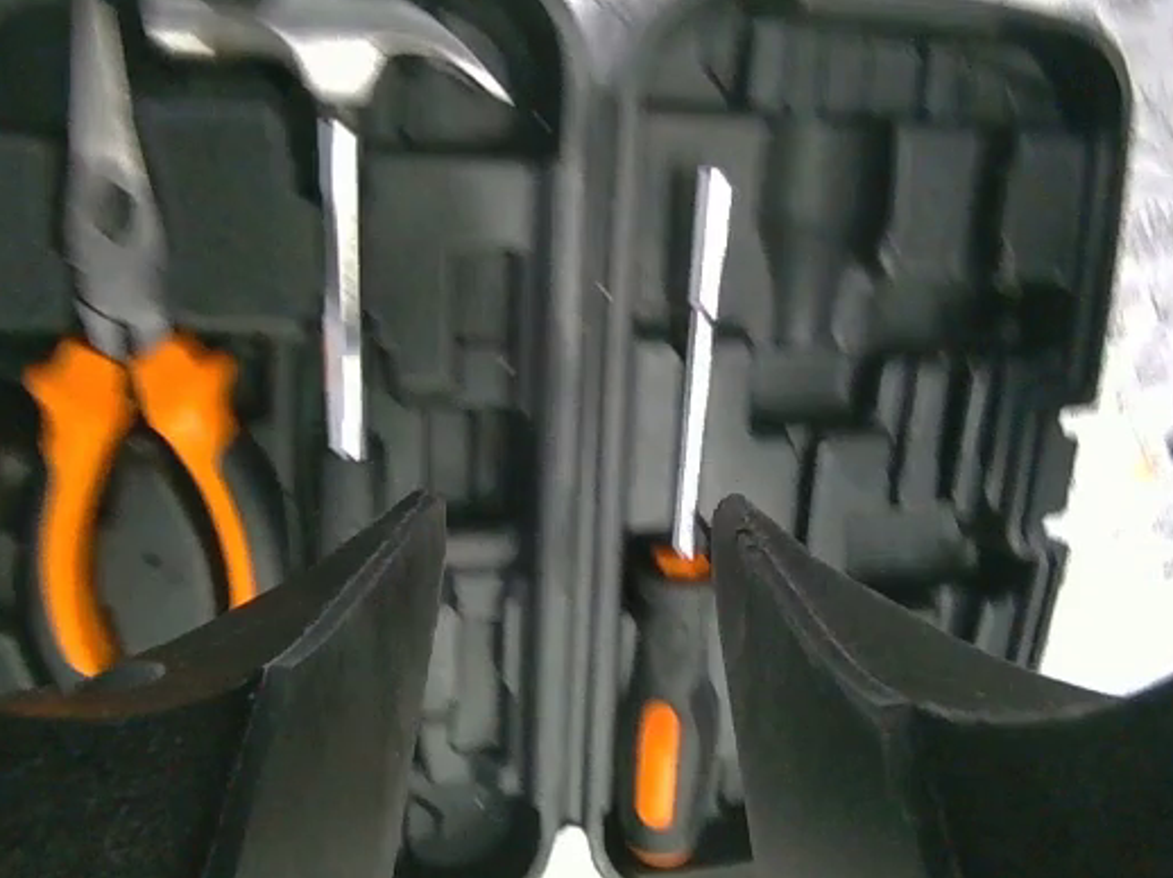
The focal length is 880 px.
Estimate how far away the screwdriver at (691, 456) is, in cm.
24.6
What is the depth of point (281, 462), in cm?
20.8
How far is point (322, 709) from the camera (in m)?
0.08
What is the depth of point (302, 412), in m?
0.21
